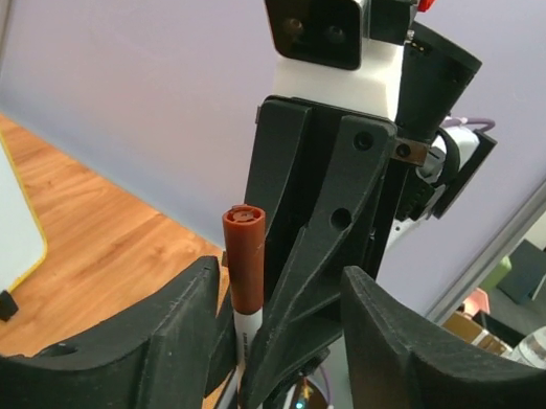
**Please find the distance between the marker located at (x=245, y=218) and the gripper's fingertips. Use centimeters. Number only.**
2.5

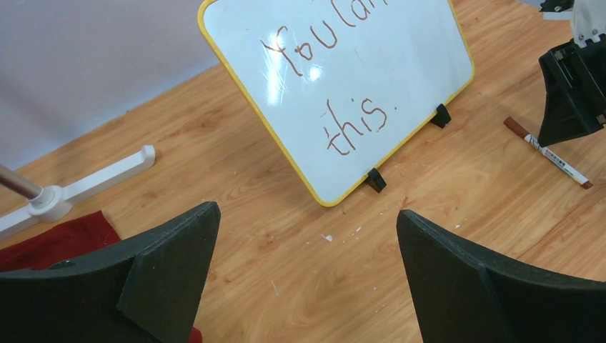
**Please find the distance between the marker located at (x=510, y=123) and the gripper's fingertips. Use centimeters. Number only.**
44.1

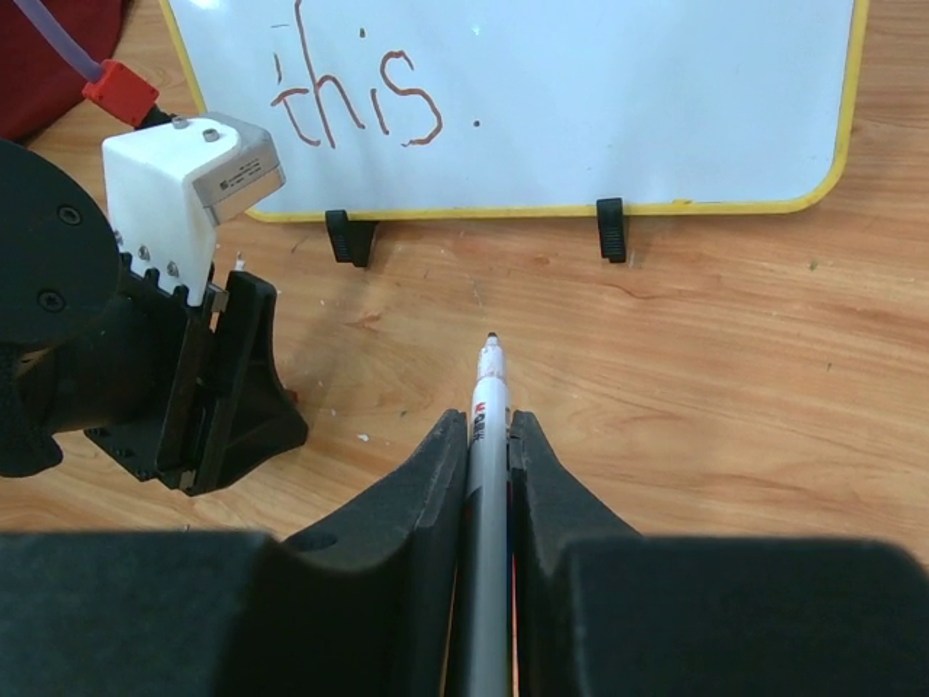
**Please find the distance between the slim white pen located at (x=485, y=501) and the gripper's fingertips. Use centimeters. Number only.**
3.9

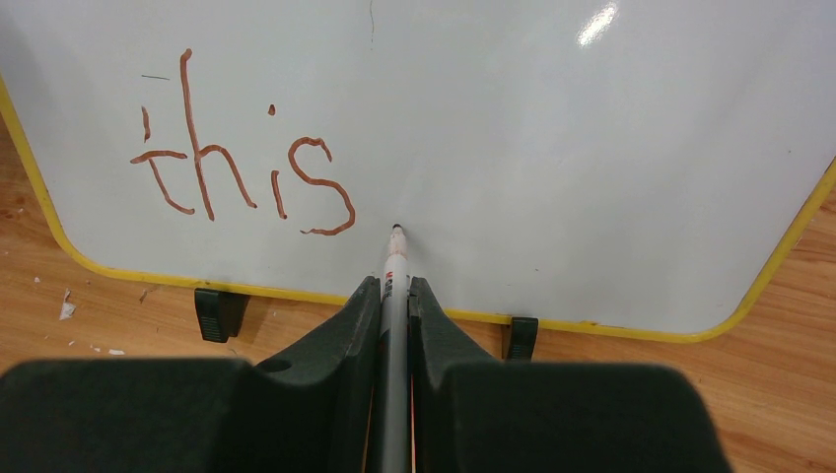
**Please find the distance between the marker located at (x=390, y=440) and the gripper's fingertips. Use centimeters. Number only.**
6.7

